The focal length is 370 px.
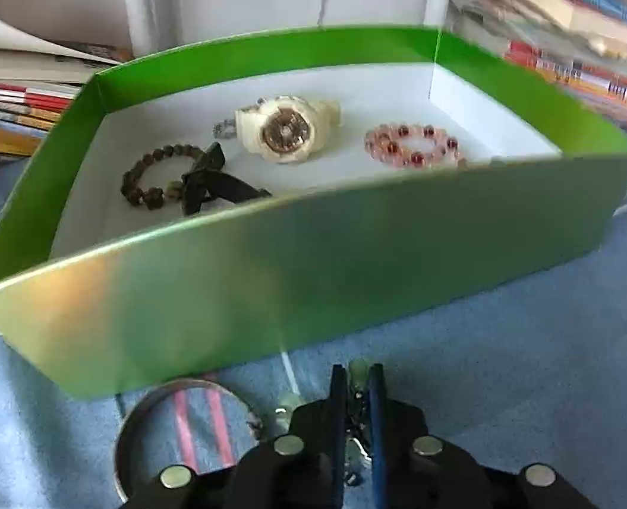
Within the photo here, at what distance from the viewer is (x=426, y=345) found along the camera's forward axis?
0.452 feet

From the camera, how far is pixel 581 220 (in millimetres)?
135

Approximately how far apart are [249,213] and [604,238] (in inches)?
8.61

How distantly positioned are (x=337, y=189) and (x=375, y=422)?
0.060 m

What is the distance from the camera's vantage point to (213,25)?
38.1cm

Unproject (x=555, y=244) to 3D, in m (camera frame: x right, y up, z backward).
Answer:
(0.112, 0.006, -0.143)

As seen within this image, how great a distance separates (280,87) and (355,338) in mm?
196

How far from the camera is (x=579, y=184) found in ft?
0.375

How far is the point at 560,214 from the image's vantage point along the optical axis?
125 mm

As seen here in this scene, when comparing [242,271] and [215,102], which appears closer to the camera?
[242,271]

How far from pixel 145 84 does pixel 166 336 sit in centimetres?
20.0

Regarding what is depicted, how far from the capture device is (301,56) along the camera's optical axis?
24.5 cm

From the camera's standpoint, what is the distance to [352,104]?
0.263 metres

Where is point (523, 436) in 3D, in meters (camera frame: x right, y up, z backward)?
(0.077, -0.067, -0.107)

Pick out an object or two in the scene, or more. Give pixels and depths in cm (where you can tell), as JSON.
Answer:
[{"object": "blue bedspread", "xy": [563, 392], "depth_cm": 11.7}, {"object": "silver ring", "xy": [141, 428]}, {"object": "green box", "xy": [296, 274], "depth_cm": 10.6}]

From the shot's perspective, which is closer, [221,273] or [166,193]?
[221,273]

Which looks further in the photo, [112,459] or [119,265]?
[112,459]

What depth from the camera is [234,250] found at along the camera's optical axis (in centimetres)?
9.2
